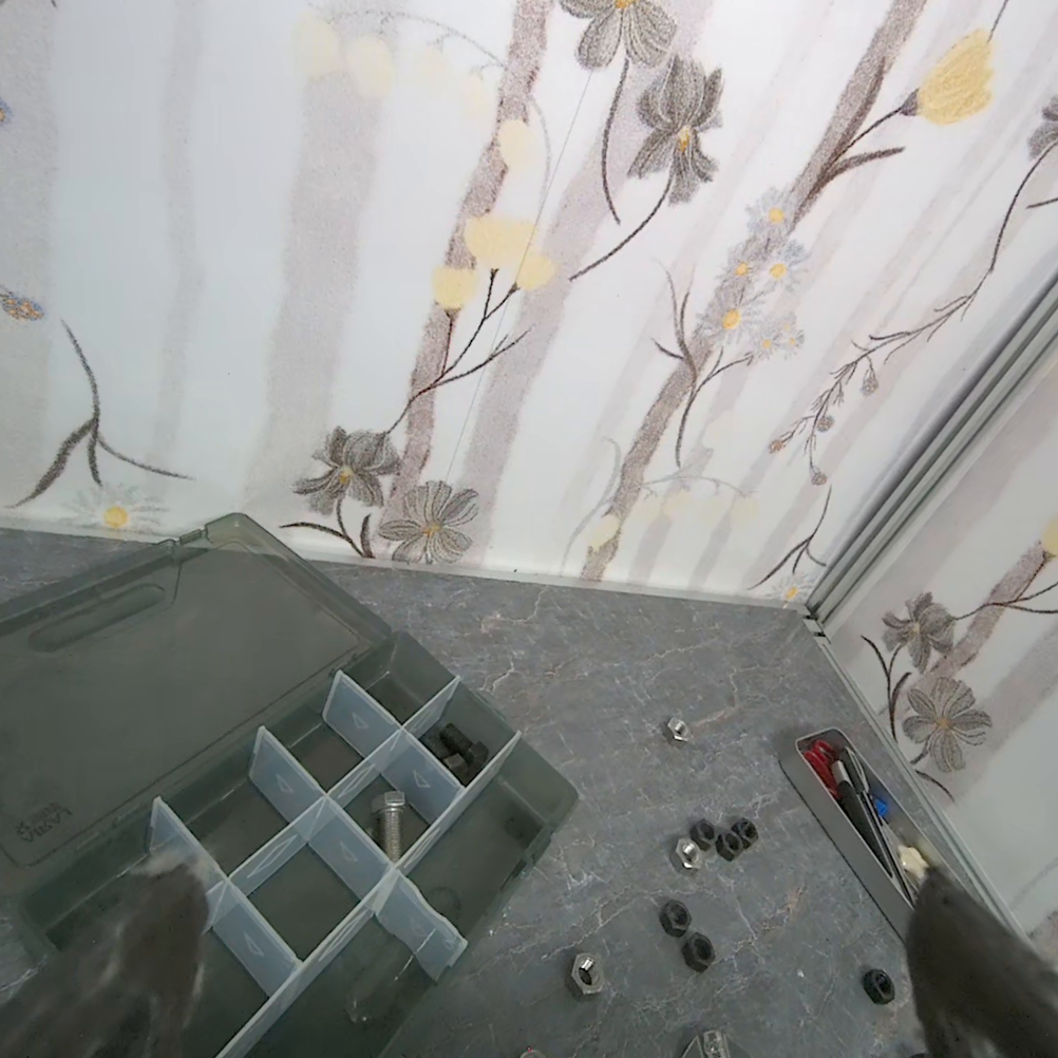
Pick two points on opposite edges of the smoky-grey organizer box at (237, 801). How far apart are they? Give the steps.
True size ~ 38.5 cm
Edge pixels: (40, 593), (420, 995)
Size in pixels = sqrt((420 - 40)**2 + (995 - 593)**2) = 553 px
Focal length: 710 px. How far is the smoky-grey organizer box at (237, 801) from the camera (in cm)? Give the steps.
Distance = focal length * true size / size in pixels = 710 * 38.5 / 553 = 49.4 cm
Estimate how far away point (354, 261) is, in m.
0.57
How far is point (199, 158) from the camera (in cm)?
49.6
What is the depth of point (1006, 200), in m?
0.73
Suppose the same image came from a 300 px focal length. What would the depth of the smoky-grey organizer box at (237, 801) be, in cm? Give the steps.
Distance = focal length * true size / size in pixels = 300 * 38.5 / 553 = 20.9 cm
